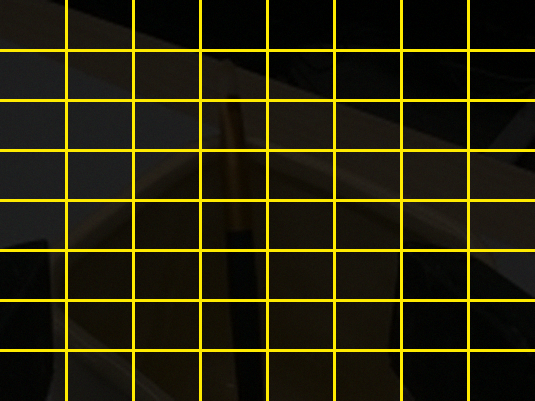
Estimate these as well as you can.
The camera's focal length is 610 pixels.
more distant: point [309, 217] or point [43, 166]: point [43, 166]
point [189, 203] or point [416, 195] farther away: point [416, 195]
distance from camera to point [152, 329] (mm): 180
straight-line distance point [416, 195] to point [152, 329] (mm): 225
